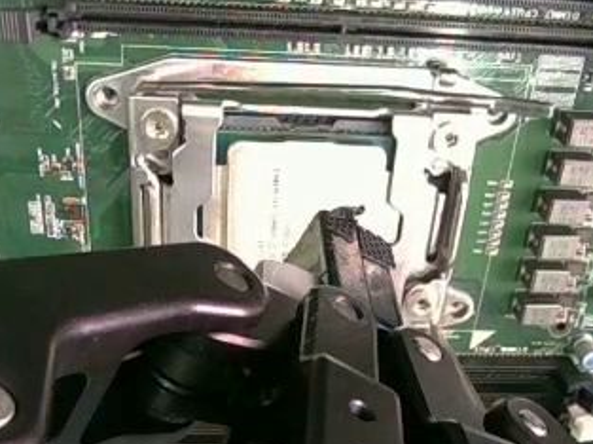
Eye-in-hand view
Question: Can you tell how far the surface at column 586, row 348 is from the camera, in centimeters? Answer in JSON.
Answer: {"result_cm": 21.4}

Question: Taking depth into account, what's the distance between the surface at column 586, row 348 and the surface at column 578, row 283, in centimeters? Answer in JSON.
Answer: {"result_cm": 2.0}

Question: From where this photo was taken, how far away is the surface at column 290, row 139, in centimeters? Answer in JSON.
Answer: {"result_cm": 18.0}

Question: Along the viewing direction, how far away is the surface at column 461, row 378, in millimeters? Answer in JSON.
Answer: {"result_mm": 123}

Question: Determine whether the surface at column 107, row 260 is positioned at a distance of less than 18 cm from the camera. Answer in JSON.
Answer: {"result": true}

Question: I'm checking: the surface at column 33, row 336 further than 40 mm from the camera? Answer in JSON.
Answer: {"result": true}

